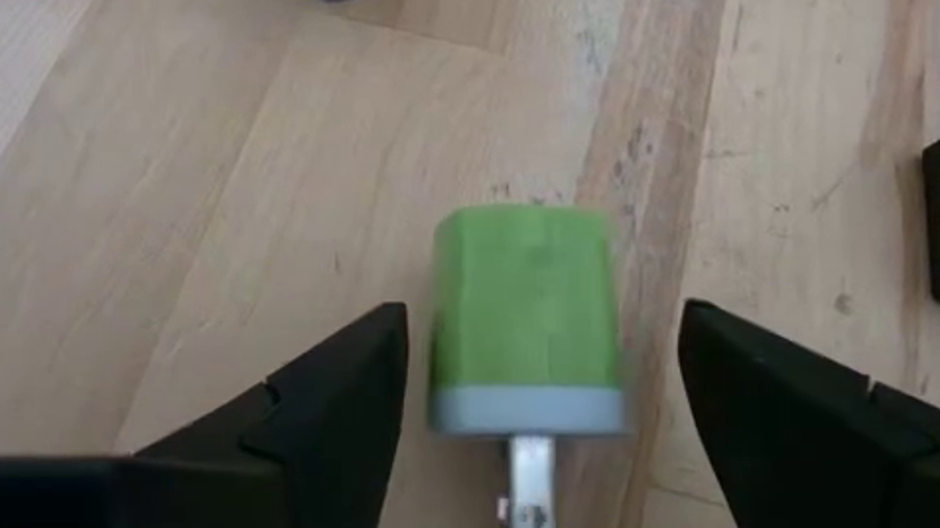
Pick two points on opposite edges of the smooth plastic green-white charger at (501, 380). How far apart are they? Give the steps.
Actual span ~ 2.7 cm
Endpoints: (432, 380), (617, 380)
Apparent span = 617 - 432 = 185 px
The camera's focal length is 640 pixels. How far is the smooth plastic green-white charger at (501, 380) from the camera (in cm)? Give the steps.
Depth = focal length * actual span / apparent span = 640 * 2.7 / 185 = 9.3 cm
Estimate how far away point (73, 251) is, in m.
0.123
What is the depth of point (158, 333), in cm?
11.9
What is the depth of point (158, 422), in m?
0.113
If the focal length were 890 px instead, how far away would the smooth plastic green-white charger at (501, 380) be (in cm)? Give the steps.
Depth = focal length * actual span / apparent span = 890 * 2.7 / 185 = 13.0 cm
